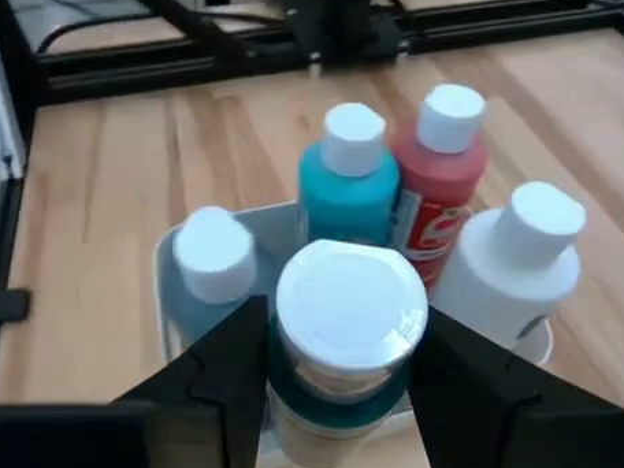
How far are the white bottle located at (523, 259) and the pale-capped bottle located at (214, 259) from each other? About 10.8 cm
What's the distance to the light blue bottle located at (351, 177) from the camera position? About 21.0 cm
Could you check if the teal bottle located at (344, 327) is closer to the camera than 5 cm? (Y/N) N
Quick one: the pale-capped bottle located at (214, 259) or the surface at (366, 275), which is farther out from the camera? The pale-capped bottle located at (214, 259)
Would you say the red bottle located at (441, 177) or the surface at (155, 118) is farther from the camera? The surface at (155, 118)
